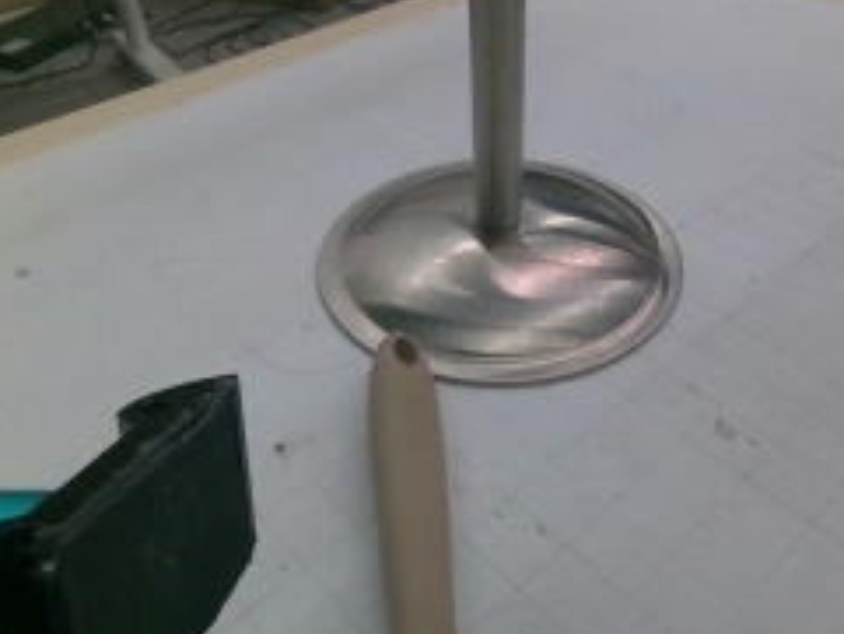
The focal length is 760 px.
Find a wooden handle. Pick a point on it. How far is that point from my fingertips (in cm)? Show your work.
Where the fingertips would meet: pixel (569, 425), depth ≈ 11.4 cm
Wooden handle: pixel (407, 467), depth ≈ 22.3 cm
Ahead = object depth − fingertip depth = 22.3 − 11.4 = 10.9 cm
Right of the fingertips ≈ -3.8 cm
Down from the fingertips ≈ 2.0 cm
Distance = √(ahead² + right² + down²) = √(10.9² + (-3.8)² + 2.0²) = 11.7 cm
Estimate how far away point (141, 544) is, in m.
0.068
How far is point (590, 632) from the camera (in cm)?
20.4
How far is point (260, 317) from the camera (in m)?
0.292
